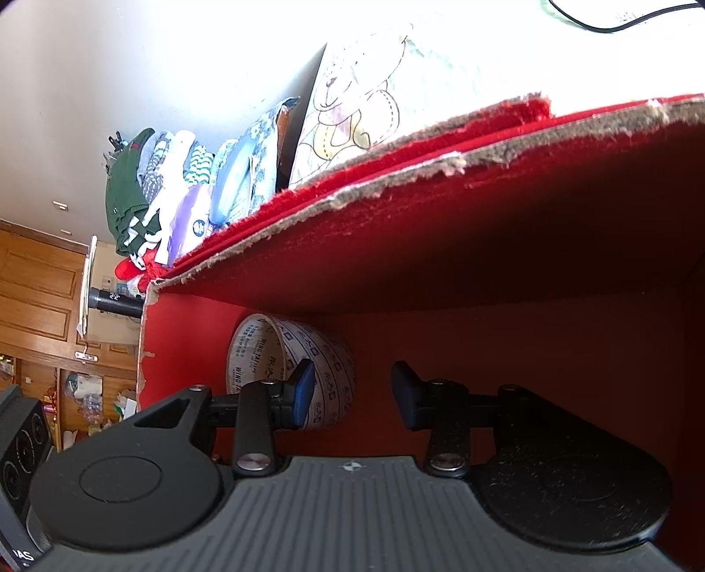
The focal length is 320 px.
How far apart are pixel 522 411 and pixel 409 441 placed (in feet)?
0.36

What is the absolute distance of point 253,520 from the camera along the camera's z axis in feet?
0.13

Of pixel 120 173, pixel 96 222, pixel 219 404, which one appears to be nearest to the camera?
pixel 219 404

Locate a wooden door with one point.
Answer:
(35, 281)

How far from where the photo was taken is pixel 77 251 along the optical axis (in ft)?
4.87

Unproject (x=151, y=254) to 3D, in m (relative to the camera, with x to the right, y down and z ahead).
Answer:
(-0.343, -0.052, 0.482)

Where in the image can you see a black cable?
[607, 30]

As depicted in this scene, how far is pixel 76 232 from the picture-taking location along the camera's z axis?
1.29 metres

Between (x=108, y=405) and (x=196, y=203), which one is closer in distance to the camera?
(x=196, y=203)

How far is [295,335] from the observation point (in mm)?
186

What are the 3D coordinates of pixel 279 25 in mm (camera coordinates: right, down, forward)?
(-105, -369, 349)

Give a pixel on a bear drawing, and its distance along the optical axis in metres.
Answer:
(352,101), 0.286 metres

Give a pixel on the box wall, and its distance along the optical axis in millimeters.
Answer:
(440, 246), 88 millimeters

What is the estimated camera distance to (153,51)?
0.36m

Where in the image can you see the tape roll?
(264, 347)

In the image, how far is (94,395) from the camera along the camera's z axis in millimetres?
1508

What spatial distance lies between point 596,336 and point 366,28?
397 mm

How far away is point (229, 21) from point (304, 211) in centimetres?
47.5

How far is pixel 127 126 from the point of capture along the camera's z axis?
55.0cm

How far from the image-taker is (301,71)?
44.3cm

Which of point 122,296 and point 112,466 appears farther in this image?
point 122,296

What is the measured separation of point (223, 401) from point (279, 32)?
49.0 cm
